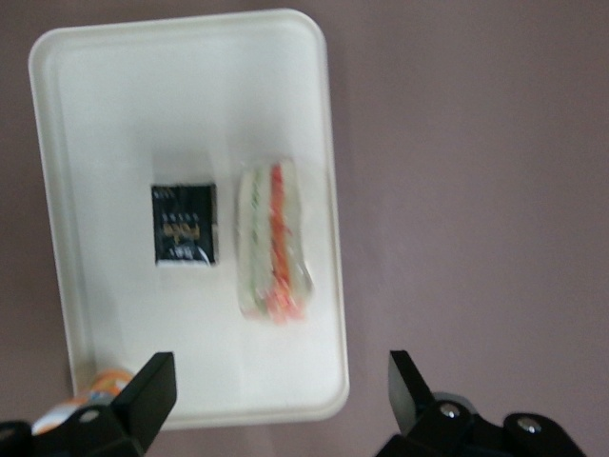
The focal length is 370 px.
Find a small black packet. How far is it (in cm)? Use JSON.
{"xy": [185, 216], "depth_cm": 32.1}
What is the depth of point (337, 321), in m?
0.36
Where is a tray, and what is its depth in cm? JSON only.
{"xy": [191, 99], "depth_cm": 34.0}
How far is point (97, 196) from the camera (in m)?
0.35
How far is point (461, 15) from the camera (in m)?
0.33
